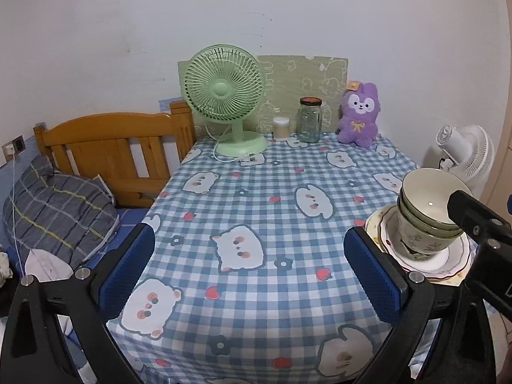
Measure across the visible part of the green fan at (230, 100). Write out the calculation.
True size ≈ 19.3 cm
Edges: (188, 103), (260, 99)
Size in the image = √((260 − 188)² + (103 − 99)²) = 72 px
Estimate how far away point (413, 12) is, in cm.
56.7
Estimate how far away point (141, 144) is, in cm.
85.6
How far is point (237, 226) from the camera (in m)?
0.41
